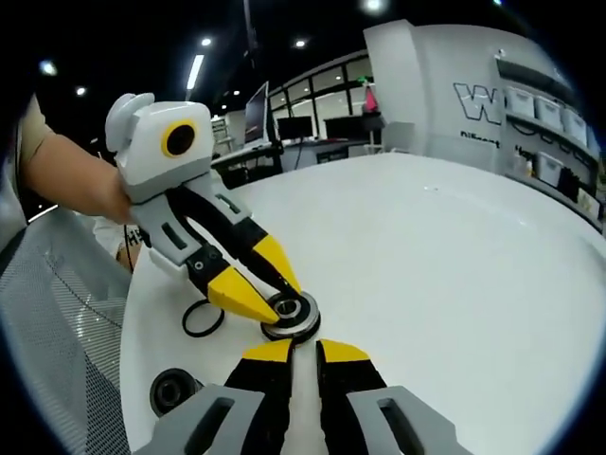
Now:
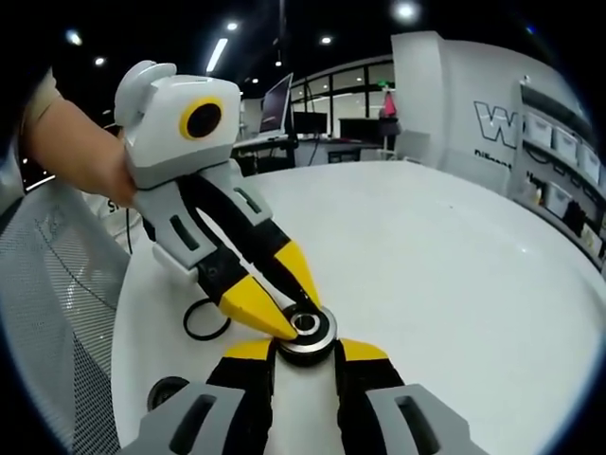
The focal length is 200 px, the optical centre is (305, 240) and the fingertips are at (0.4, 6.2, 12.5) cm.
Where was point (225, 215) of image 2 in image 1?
[209, 218]
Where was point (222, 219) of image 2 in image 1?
[207, 222]
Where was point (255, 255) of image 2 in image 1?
[237, 250]
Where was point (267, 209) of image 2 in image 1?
[246, 210]
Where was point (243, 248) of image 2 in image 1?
[227, 246]
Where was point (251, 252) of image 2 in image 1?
[234, 248]
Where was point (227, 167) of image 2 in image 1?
[208, 177]
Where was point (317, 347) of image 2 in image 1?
[299, 328]
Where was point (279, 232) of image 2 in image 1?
[257, 228]
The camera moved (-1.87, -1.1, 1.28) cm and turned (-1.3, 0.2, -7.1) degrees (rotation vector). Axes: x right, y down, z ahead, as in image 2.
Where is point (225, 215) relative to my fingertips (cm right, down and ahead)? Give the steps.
Match in image 1: (209, 218)
Lens distortion: too large to triangulate
Depth by eye ≈ 13.2 cm
Right of the camera ≈ -5.6 cm
Down from the camera ≈ -1.8 cm
From the fingertips = (right, down, depth) − fingertips = (-5.6, -1.8, 13.2) − (0.4, 6.2, 12.5) = (-6.0, -8.0, 0.7) cm
Would the fingertips close on that exact spot? no
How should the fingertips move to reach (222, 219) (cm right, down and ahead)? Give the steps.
Match in image 1: (207, 222)
Lens distortion: too large to triangulate
Depth by eye ≈ 13.5 cm
Right of the camera ≈ -5.9 cm
Down from the camera ≈ -1.5 cm
From the fingertips = (right, down, depth) − fingertips = (-5.9, -1.5, 13.5) − (0.4, 6.2, 12.5) = (-6.3, -7.7, 1.0) cm
Would the fingertips close on that exact spot? no
